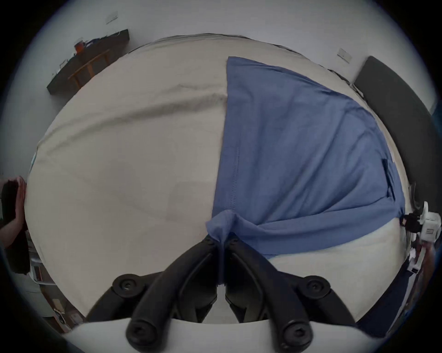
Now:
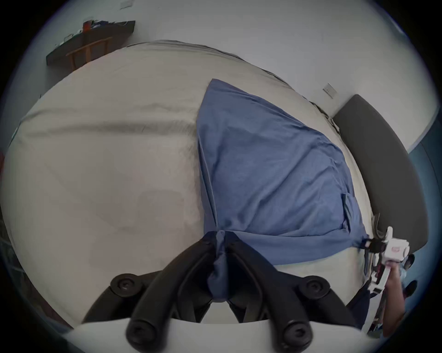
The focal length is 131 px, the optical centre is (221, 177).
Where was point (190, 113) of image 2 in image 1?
[219, 88]
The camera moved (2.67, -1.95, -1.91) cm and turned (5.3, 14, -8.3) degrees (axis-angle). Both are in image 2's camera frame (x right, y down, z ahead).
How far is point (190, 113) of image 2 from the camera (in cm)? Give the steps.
Match in image 1: (219, 88)
Lens distortion: too large to triangulate
Estimated depth ≈ 21.7 cm
